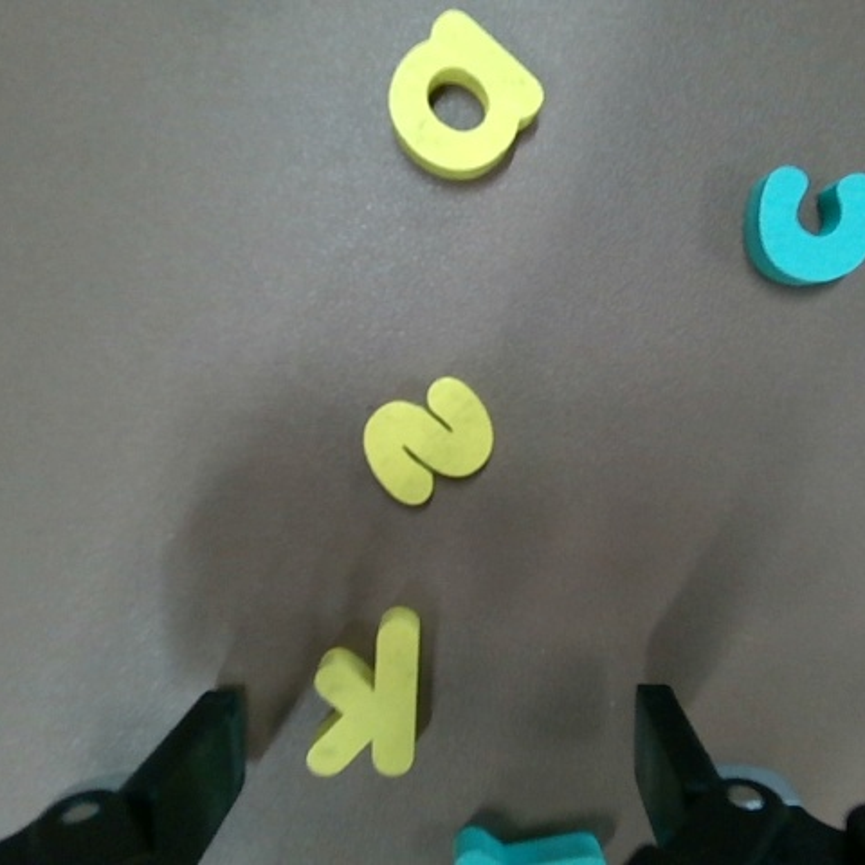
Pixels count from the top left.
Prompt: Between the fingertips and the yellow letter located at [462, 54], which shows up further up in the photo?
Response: The yellow letter located at [462, 54]

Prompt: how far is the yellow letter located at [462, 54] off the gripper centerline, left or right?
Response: Right by 6 millimeters

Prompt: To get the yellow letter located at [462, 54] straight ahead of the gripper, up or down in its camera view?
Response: Up

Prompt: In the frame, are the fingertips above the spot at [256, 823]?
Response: Yes

